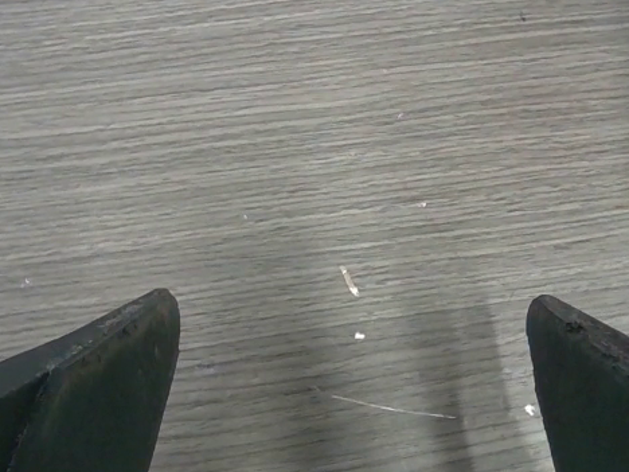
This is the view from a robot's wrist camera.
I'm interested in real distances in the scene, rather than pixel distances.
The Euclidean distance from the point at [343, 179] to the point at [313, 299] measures 4.2 cm.
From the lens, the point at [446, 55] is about 21.3 cm away.
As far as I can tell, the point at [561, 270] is 18.3 cm from the camera.
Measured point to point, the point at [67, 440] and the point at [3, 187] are 13.1 cm apart.
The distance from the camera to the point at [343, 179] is 19.7 cm.
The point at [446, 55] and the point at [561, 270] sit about 8.9 cm from each other.
